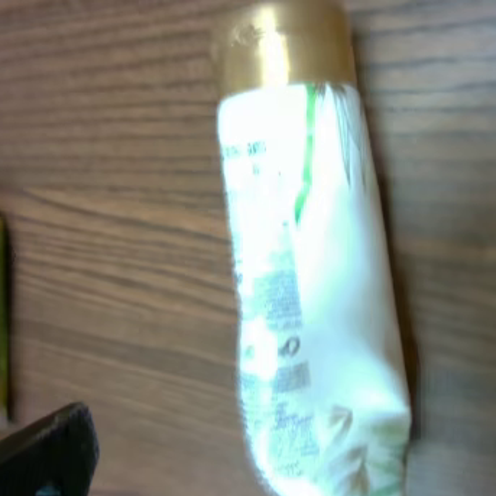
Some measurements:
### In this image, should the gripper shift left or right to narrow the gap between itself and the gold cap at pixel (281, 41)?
left

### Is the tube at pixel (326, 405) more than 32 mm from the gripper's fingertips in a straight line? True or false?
true

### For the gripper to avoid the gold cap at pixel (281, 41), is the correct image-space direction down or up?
down

